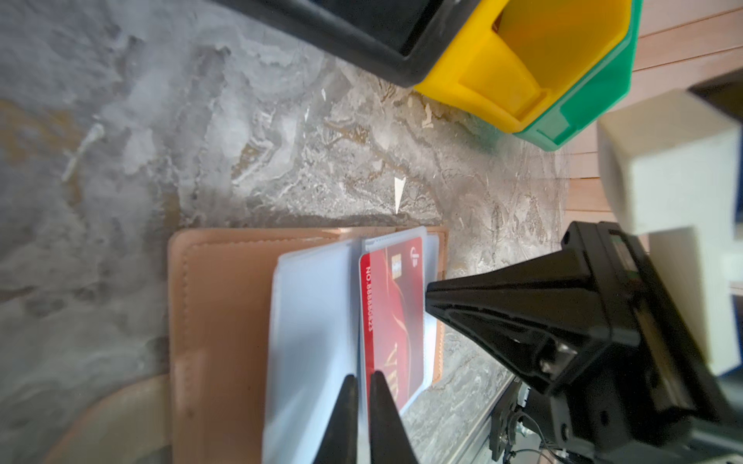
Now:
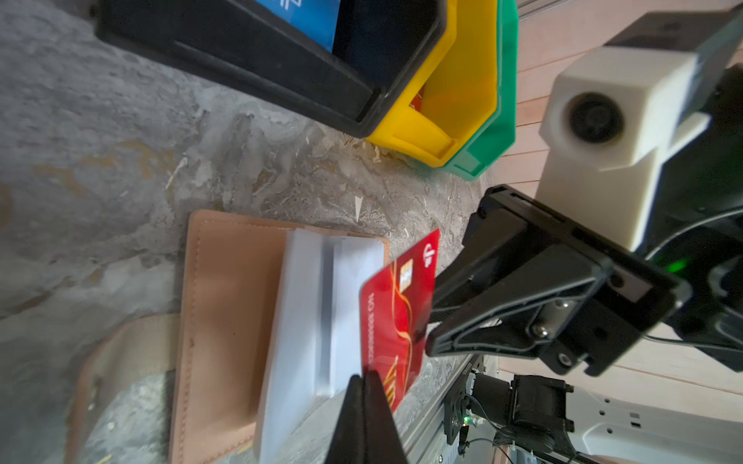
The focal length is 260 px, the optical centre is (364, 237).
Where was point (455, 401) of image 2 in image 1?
[504, 416]
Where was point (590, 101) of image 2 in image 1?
moved
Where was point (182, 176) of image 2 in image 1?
[95, 158]
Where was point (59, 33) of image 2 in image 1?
out of view
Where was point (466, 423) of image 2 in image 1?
[514, 435]
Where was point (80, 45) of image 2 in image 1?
out of view
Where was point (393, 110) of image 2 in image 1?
[463, 35]
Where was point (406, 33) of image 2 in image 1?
out of view
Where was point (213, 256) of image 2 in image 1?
[165, 284]
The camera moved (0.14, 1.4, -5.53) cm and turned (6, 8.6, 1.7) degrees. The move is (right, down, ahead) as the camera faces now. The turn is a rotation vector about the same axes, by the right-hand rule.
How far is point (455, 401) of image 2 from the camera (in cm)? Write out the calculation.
In image 1: (504, 416)
Lens distortion: small, but non-square pixels can throw off triangulation
Depth ~ 38.6 cm
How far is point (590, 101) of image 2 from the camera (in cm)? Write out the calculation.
In image 1: it moved, so can't triangulate
Depth ~ 8.4 cm
